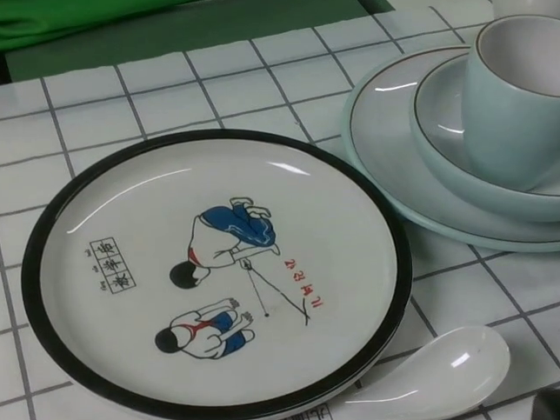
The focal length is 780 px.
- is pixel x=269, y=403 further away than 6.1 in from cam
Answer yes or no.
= Yes
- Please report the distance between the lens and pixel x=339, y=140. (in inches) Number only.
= 19.0
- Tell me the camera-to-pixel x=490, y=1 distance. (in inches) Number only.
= 23.6
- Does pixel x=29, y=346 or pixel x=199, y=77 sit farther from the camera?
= pixel x=199, y=77
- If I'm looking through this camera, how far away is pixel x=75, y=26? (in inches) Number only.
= 21.5
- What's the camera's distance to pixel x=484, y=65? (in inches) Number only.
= 15.2
